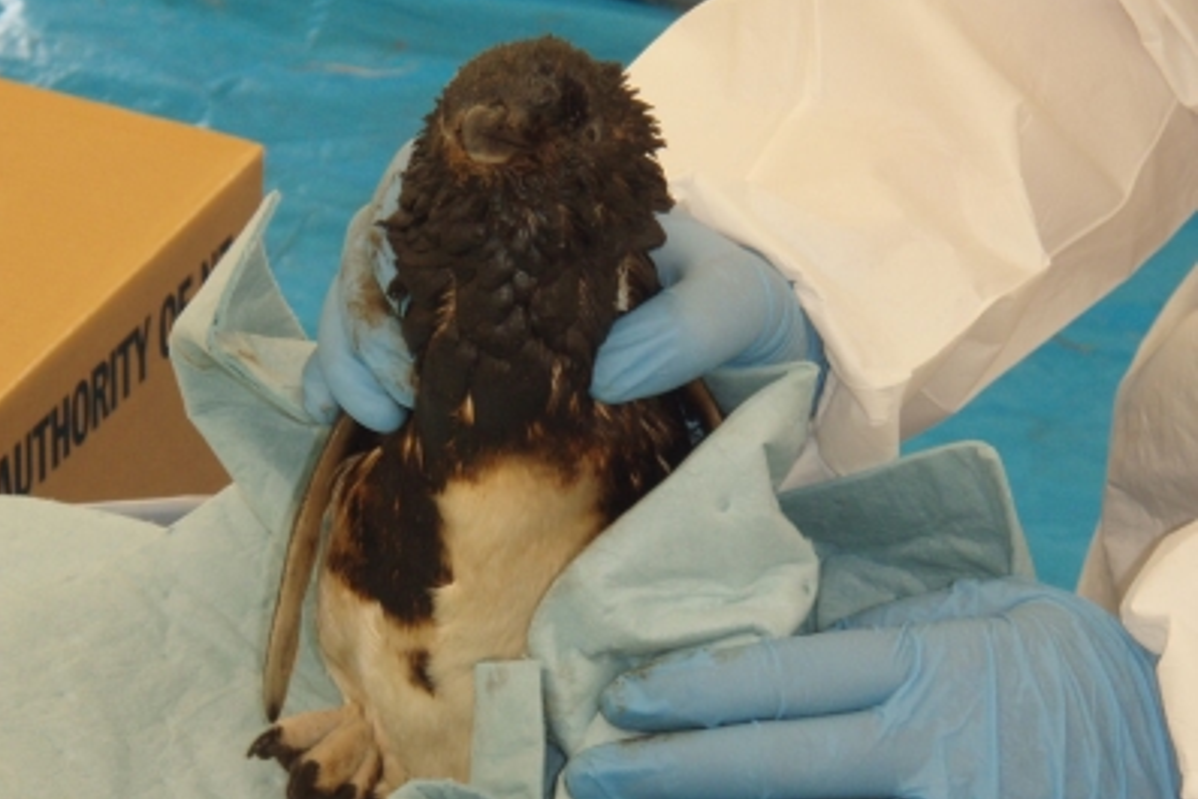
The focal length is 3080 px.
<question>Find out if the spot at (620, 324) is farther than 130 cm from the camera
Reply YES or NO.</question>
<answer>NO</answer>
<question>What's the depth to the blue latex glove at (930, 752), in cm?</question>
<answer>About 92.8 cm from the camera.</answer>
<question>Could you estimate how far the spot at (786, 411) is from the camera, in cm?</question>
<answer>Somewhere near 95.1 cm.</answer>
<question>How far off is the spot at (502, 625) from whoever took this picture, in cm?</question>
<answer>The spot at (502, 625) sits about 96.6 cm away.</answer>
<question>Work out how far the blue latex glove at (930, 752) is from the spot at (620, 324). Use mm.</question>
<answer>They're about 163 mm apart.</answer>
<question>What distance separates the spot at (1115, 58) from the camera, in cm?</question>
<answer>Close to 114.5 cm.</answer>
